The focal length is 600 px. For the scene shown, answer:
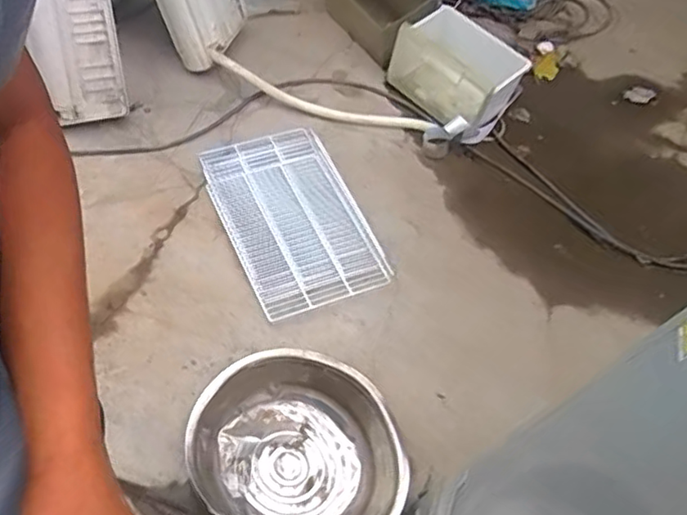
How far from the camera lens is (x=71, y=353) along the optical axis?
34.3 centimetres

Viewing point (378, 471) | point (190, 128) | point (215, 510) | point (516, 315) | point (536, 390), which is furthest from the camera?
point (190, 128)

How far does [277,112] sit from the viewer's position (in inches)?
79.68

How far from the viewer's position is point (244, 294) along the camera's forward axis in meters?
1.594

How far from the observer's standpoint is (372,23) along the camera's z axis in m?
2.189

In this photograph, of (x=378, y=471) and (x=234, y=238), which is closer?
(x=378, y=471)

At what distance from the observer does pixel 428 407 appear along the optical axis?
1513 millimetres

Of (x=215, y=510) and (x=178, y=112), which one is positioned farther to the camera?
(x=178, y=112)

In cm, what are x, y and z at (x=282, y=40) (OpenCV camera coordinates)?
(-23.2, -76.8, 223.6)

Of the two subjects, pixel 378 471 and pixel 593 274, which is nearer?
pixel 378 471

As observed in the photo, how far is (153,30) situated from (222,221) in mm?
825

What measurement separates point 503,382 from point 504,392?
3.0 cm

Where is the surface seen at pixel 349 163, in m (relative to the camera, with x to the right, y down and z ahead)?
(0.007, -0.289, 1.976)

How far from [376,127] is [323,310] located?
0.735 metres

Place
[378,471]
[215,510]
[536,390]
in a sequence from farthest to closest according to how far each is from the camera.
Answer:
[536,390] → [378,471] → [215,510]

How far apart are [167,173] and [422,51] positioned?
87.0 cm

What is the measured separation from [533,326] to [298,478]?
79.2 centimetres

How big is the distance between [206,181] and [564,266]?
1.079 metres

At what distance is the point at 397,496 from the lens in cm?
124.0

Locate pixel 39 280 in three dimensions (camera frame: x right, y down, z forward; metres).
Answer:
(-0.187, 0.014, 0.347)

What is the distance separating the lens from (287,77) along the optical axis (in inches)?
83.84

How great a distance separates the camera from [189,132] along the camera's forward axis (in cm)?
195.9

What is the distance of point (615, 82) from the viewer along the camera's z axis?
8.317 ft
